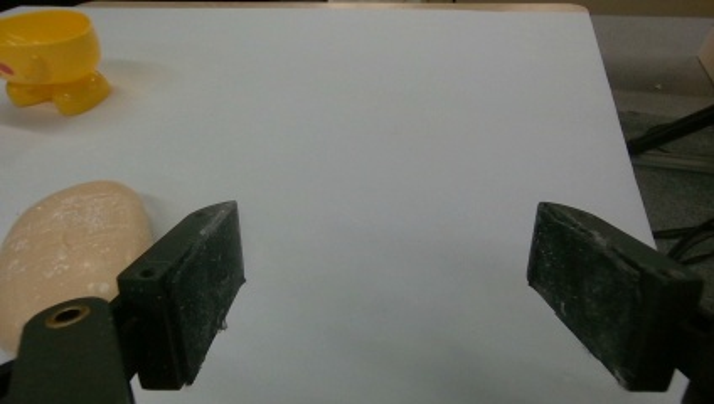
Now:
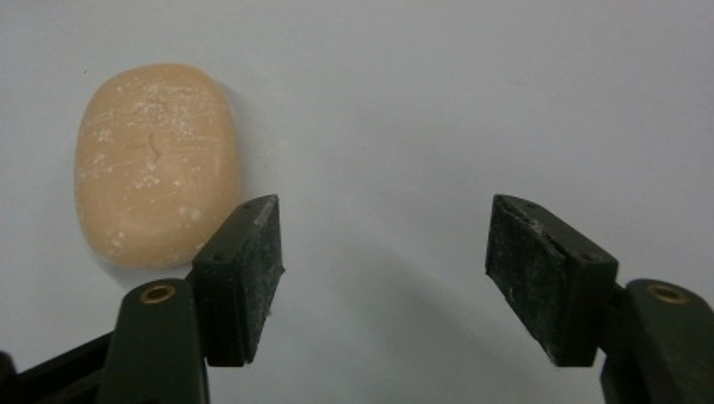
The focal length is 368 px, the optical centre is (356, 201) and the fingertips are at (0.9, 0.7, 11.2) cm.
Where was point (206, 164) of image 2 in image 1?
[115, 245]
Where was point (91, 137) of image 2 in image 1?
[9, 250]
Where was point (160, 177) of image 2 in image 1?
[70, 263]
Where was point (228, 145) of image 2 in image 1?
[139, 229]
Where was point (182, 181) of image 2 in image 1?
[91, 262]
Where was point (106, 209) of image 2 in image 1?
[16, 303]
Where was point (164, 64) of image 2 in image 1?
[82, 183]
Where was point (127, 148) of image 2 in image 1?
[40, 249]
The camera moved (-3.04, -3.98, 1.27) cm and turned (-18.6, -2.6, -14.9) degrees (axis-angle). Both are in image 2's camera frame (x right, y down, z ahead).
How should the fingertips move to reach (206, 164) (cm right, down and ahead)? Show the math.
In image 1: (115, 245)
Lens distortion: small
With the camera's turn undone = (115, 245) rotated by (18.6, 2.6, 14.9) degrees = (141, 63)
Parallax in y = 63 - 164 = -101 px
Pixels from centre = 63 - 201 = -138 px
Depth = (focal length · move down - pixels from centre · move ahead) / parallax = (368 · (-3.98) - (-138) · 1.27) / (-101) = (-1464.64 - (-175.26)) / (-101) = -1289.38 / (-101) = 12.8 cm
Right of the camera = (x - centre x) · depth / focal length = (206 - 356) · 12.8 / 368 = -5.2 cm
Down from the camera = (y - centre y) · depth / focal length = (164 - 201) · 12.8 / 368 = -1.3 cm
Offset = (right, down, depth) - fingertips = (-5.2, -1.3, 12.8) - (0.9, 0.7, 11.2) = (-6.1, -2.0, 1.6) cm
Between the fingers? no
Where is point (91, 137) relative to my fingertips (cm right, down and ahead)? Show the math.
In image 1: (9, 250)
Lens distortion: small
With the camera's turn undone = (9, 250) rotated by (18.6, 2.6, 14.9) degrees = (38, 41)
Parallax in y = 41 - 137 = -96 px
Pixels from centre = 41 - 201 = -160 px
Depth = (focal length · move down - pixels from centre · move ahead) / parallax = (368 · (-3.98) - (-160) · 1.27) / (-96) = (-1464.64 - (-203.2)) / (-96) = -1261.44 / (-96) = 13.1 cm
Right of the camera = (x - centre x) · depth / focal length = (91 - 356) · 13.1 / 368 = -9.4 cm
Down from the camera = (y - centre y) · depth / focal length = (137 - 201) · 13.1 / 368 = -2.3 cm
Offset = (right, down, depth) - fingertips = (-9.4, -2.3, 13.1) - (0.9, 0.7, 11.2) = (-10.3, -3.0, 1.9) cm
Between the fingers? no
